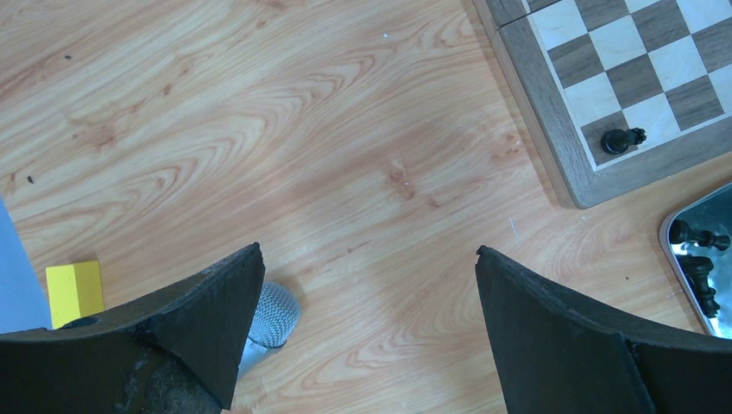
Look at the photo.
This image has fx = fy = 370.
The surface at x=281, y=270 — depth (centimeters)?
It's 30.6 cm away.

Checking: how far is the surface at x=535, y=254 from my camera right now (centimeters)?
It's 29.0 cm away.

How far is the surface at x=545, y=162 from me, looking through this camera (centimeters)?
Its depth is about 28.4 cm.

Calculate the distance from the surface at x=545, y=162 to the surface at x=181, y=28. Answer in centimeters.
Roughly 31.5 cm.

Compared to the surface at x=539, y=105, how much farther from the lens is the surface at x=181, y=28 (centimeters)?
About 4.6 cm further away.

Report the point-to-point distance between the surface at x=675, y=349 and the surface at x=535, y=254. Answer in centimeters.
25.1 cm or so.

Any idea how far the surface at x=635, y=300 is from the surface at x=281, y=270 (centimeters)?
About 27.8 cm apart.

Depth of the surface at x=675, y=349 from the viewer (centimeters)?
I'd say 5.4 cm.

